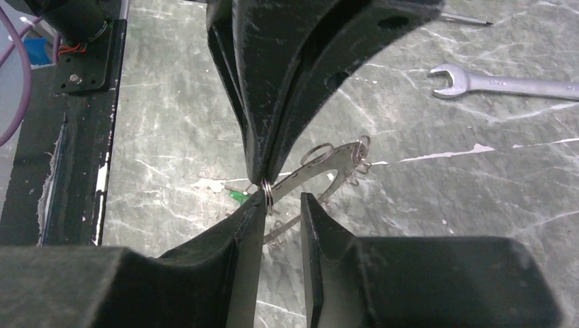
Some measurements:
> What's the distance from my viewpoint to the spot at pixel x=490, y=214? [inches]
I'd say 11.5 inches.
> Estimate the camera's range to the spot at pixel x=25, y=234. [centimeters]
Its depth is about 32.3 centimeters.
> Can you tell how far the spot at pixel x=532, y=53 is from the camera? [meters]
Close to 0.345 meters.
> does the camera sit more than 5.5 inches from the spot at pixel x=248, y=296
no
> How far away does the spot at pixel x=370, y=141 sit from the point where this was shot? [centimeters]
Around 32.8 centimeters.
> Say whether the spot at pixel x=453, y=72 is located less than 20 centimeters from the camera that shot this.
no
